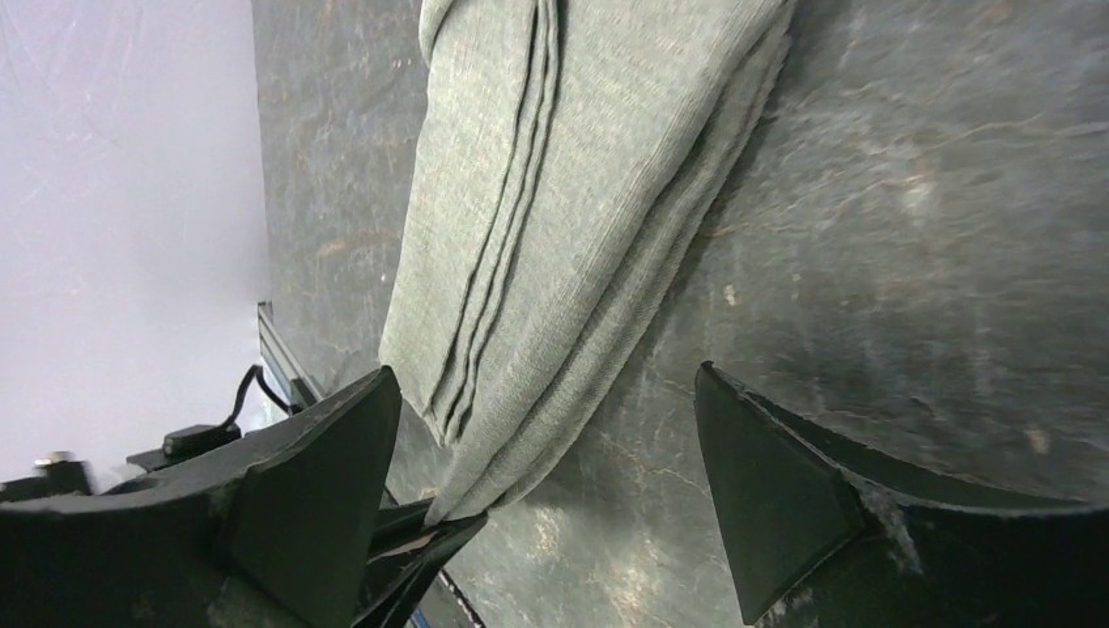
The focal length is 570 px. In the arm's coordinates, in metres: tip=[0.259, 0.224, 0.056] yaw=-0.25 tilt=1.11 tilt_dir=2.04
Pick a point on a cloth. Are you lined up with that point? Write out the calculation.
Cloth: at (598, 97)
Spot straight below the gripper: (670, 354)
Gap right in the image ≈ -0.021 m
Gap up in the image ≈ 0.080 m
Image right, in the arm's axes = (cos(yaw), sin(yaw)) = (cos(-0.25), sin(-0.25)) = (0.969, -0.247)
Image up, in the arm's axes = (-sin(yaw), cos(yaw)) = (0.247, 0.969)
Move = gap right × image right + gap up × image up = -0.021 × (0.969, -0.247) + 0.080 × (0.247, 0.969) = (-0.001, 0.083) m
Goal = tip + move = (0.259, 0.224) + (-0.001, 0.083) = (0.258, 0.307) m
Distance to move = √((-0.001)² + 0.083²) = 0.083 m
Lined up (within 0.02 m)? 0.083 ≥ 0.02, so no
